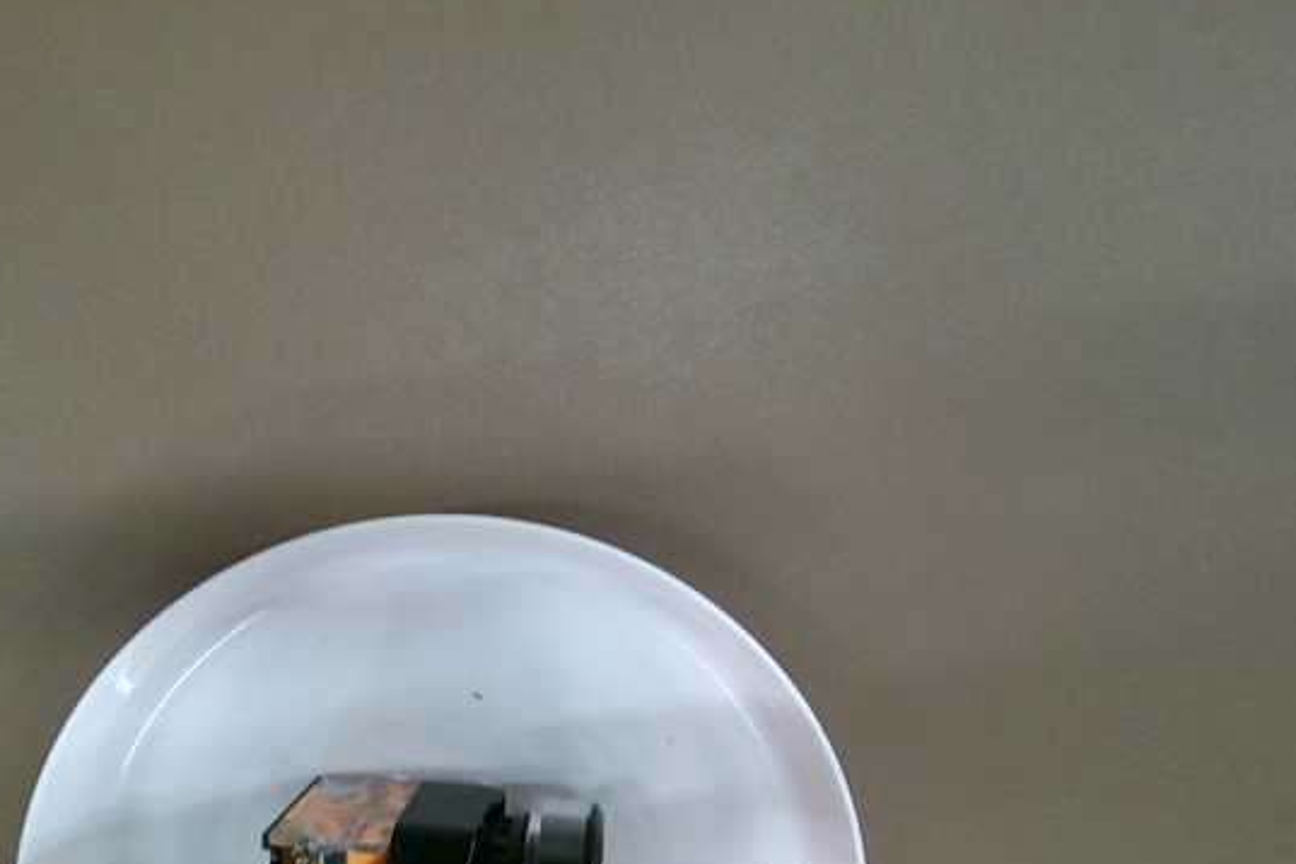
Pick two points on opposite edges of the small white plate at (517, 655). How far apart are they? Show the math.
Real size ~ 17.9 cm
Opposite edges: (27, 824), (855, 824)
Size in the image = 855 - 27 = 828 px
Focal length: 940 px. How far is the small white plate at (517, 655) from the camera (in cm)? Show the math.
Distance from the camera = focal length * real size / size in the image = 940 * 17.9 / 828 = 20.3 cm
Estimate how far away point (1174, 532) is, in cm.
21.8
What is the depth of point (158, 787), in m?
0.210
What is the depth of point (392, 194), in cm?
19.9
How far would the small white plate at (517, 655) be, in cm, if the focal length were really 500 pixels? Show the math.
Distance from the camera = focal length * real size / size in the image = 500 * 17.9 / 828 = 10.8 cm
